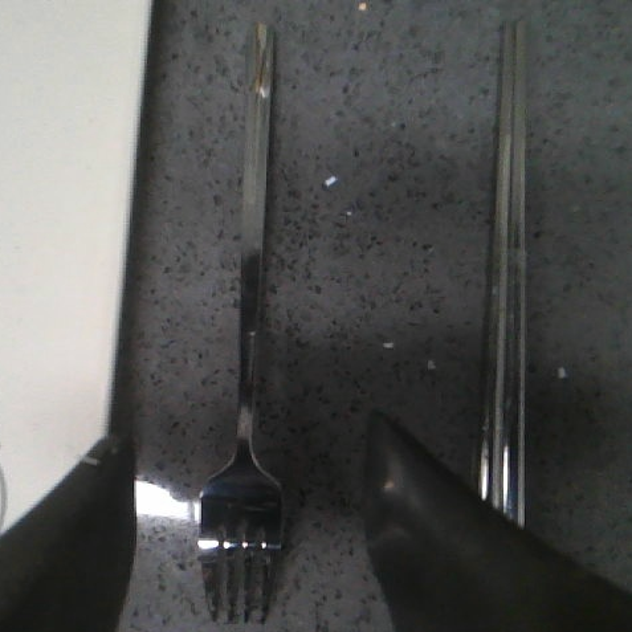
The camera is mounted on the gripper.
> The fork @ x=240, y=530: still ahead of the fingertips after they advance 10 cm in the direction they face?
Nope
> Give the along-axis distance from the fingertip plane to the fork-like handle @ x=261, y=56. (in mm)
129 mm
